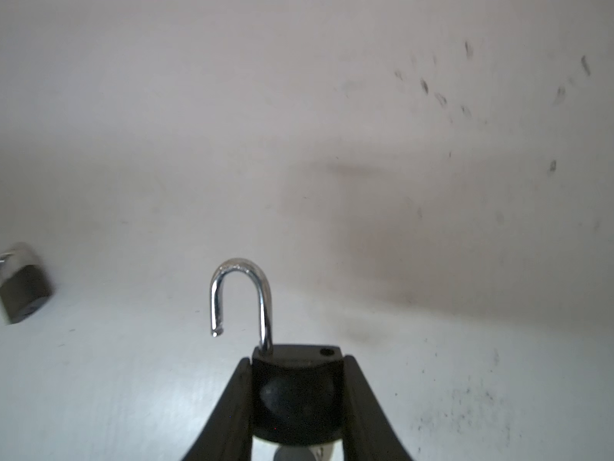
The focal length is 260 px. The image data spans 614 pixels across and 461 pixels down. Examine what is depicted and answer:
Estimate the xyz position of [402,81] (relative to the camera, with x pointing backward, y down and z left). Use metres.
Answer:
(-0.184, -0.099, -0.067)

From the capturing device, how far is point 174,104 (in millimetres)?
201

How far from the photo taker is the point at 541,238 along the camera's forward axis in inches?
6.46

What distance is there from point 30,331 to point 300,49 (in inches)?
11.44

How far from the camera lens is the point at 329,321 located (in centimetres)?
17.1

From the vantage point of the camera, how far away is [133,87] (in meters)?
0.21

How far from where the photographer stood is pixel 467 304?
16.4cm

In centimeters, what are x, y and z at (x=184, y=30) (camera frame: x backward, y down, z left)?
(-20.8, -15.6, 10.2)

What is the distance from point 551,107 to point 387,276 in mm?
148

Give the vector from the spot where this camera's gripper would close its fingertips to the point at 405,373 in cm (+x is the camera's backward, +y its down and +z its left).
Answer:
(-6.8, 3.4, -6.5)

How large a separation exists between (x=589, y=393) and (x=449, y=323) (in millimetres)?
79

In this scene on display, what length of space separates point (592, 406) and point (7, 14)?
53.2 centimetres

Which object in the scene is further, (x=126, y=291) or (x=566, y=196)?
(x=126, y=291)

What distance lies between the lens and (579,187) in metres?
0.17

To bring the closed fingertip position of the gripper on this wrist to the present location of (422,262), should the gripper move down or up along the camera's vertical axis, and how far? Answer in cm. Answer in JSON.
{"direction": "up", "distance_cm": 2.9}

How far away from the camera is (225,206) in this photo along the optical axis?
0.615 ft

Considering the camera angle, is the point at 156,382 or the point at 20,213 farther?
the point at 20,213

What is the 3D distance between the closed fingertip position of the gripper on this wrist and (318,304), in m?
0.08

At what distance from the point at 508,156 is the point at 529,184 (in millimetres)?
21

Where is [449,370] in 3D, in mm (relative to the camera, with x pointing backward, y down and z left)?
(-161, 79, -86)

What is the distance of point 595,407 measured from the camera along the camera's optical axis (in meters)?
0.15

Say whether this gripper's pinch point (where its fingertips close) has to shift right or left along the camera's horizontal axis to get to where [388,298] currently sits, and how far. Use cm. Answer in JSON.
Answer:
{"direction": "right", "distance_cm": 5.6}

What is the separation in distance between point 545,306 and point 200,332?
8.60 inches

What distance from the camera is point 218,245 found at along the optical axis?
0.18m

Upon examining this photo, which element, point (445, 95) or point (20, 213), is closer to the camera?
point (445, 95)
